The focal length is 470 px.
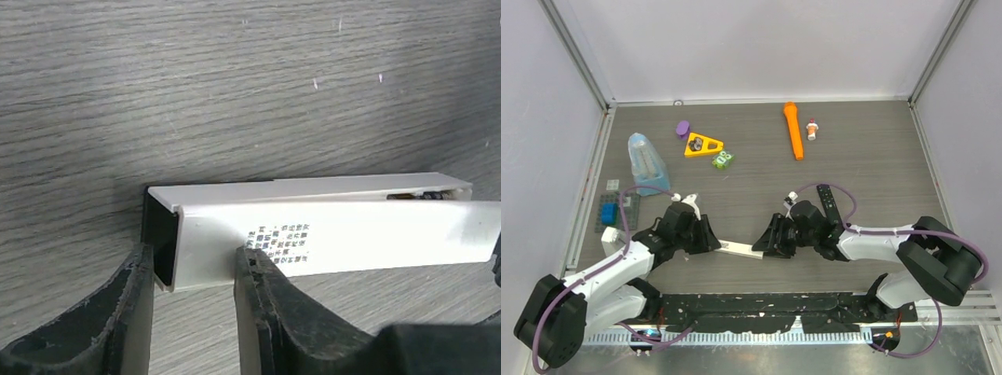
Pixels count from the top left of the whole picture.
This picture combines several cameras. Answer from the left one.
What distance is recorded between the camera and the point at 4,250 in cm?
13.1

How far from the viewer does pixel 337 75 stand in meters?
0.183

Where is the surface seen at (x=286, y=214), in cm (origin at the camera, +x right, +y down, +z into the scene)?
(1.1, 0.9, 15.4)

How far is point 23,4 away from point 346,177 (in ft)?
0.443

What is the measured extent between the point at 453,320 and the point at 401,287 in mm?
70

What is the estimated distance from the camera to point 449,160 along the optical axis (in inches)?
9.52

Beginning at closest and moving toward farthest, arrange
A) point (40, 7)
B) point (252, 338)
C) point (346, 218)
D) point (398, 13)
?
point (252, 338) < point (40, 7) < point (346, 218) < point (398, 13)

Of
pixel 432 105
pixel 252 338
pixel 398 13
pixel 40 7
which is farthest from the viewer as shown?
pixel 432 105

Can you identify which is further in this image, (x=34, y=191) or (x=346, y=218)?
(x=346, y=218)

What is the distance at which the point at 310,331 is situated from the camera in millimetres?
78

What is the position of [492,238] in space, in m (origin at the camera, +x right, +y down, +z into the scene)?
(0.105, 0.023, 0.212)

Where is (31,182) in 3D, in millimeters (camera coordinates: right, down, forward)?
(-63, -1, 130)

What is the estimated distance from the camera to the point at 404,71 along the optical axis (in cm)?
20.3

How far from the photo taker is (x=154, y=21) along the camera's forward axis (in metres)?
0.137

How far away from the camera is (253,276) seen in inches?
4.30

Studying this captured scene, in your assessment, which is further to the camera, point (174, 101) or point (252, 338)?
point (174, 101)

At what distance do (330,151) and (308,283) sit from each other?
0.201 ft

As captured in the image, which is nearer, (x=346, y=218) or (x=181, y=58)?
(x=181, y=58)

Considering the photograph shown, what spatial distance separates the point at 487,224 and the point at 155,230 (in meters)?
0.145

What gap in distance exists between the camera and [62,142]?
0.132 metres

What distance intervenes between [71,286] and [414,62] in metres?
0.164

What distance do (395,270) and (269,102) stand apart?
0.127 m

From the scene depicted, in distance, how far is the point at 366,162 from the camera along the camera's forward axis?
0.680ft
